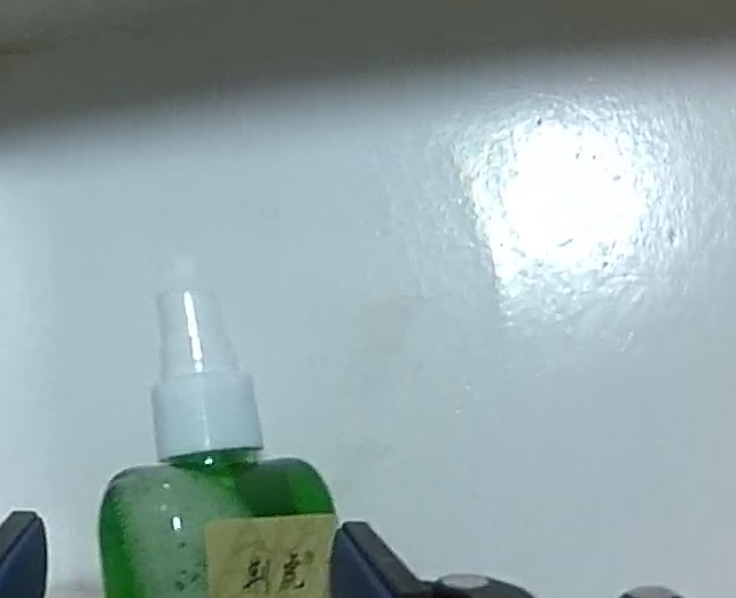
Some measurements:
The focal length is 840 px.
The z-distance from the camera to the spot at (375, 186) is 209 mm.
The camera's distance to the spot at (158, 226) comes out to 210 mm.
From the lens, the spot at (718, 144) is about 207 mm away.
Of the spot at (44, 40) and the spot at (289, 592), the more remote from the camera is the spot at (44, 40).
